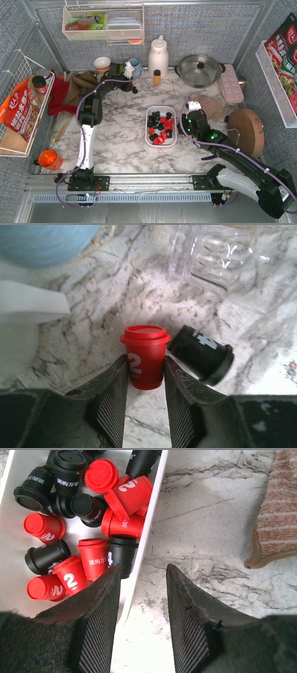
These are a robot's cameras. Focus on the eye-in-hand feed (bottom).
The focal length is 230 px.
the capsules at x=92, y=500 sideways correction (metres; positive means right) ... -0.05
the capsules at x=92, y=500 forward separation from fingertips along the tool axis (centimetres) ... 11
